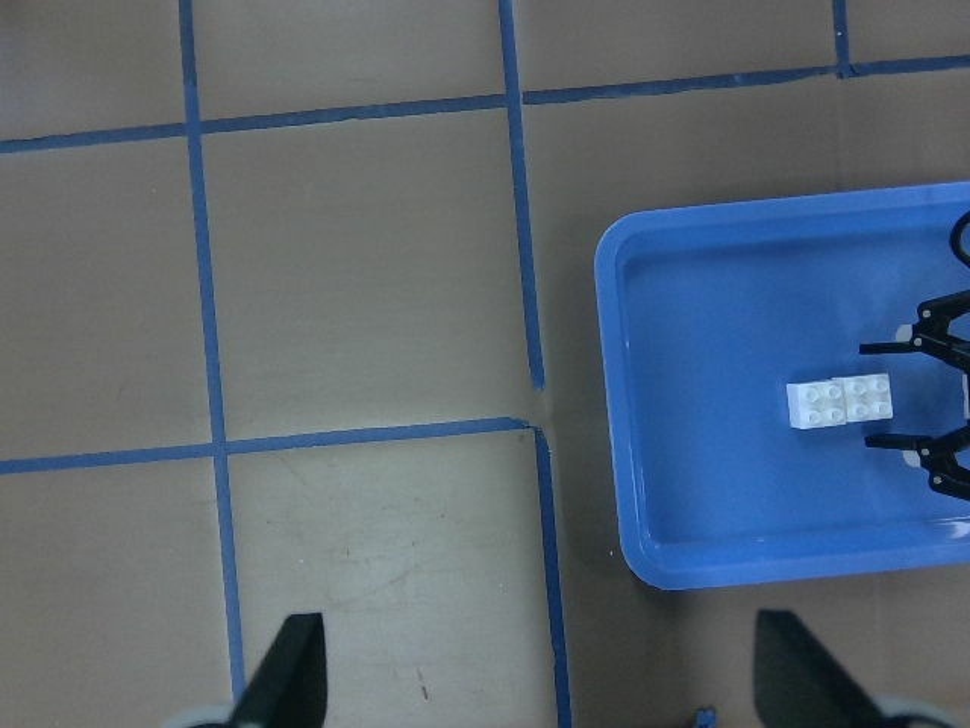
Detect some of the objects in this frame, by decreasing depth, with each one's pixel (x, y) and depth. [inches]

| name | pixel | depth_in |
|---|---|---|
| blue plastic tray | [707, 313] | 20.5 |
| white toy brick | [813, 405] | 19.7 |
| white toy brick | [866, 398] | 19.6 |

